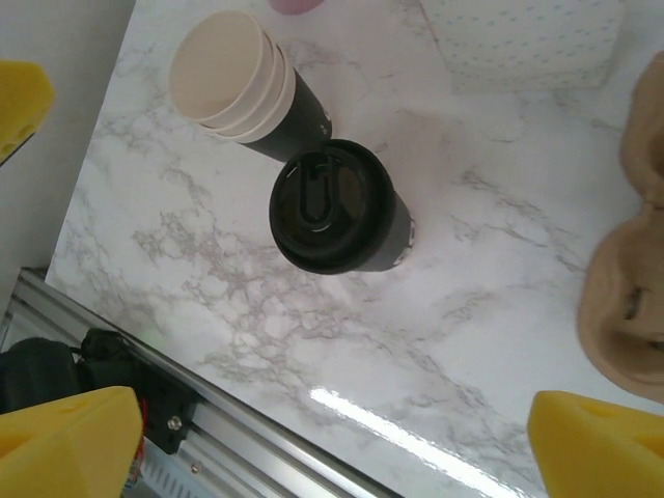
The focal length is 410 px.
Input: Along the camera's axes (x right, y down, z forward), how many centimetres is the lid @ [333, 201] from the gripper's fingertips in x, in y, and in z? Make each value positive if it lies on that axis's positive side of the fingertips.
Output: [0.0, -6.7, 15.5]
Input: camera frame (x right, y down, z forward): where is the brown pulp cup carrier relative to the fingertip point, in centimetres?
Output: [17.6, 0.0, 15.4]
